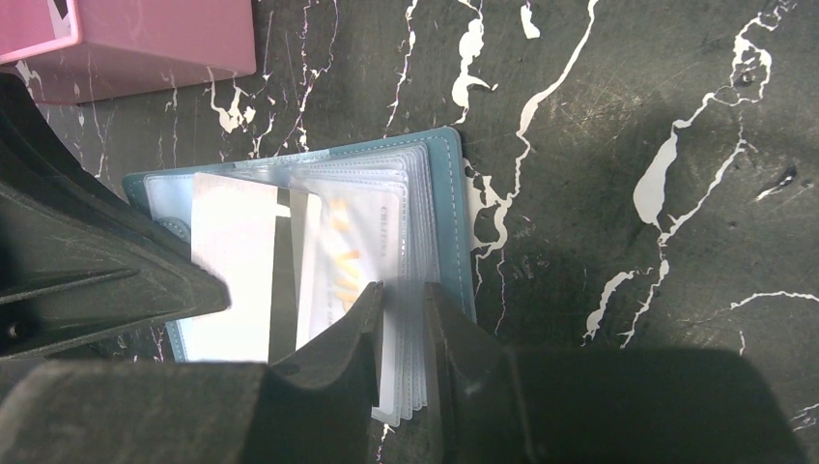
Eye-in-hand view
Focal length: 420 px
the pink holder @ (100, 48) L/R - left
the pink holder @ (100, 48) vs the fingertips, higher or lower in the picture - higher
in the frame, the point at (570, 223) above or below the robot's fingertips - above
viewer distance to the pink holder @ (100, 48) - 132 mm
